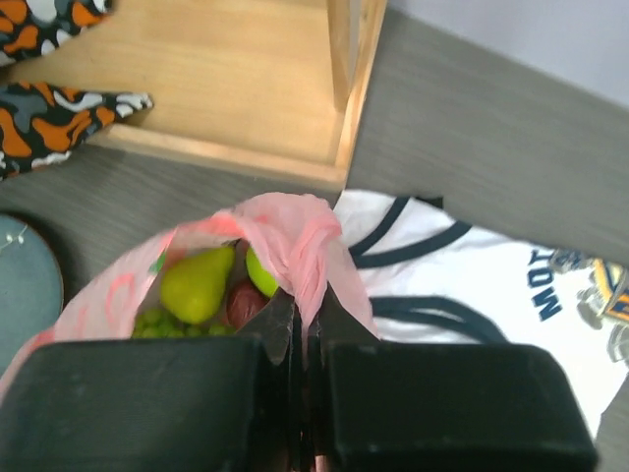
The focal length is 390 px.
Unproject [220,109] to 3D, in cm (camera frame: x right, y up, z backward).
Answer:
(-11.5, 15.2, -46.5)

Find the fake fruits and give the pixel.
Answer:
[187,295]

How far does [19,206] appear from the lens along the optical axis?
1.561 feet

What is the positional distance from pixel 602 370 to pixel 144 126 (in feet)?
1.92

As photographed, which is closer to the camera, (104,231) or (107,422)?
(107,422)

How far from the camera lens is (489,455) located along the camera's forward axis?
28 mm

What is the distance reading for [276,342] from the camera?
80mm

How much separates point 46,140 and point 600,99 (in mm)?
611

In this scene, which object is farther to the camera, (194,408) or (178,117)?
(178,117)

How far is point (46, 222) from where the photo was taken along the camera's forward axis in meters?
0.47

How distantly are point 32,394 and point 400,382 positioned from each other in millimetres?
30

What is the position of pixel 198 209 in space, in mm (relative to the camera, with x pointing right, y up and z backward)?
(-142, 31, -462)

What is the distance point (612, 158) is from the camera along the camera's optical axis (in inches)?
17.27

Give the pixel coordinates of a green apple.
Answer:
(260, 270)

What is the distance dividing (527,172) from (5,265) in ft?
2.07

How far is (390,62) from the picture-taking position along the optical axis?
464 millimetres

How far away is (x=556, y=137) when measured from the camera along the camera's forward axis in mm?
445

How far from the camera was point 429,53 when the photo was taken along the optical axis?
1.520 feet
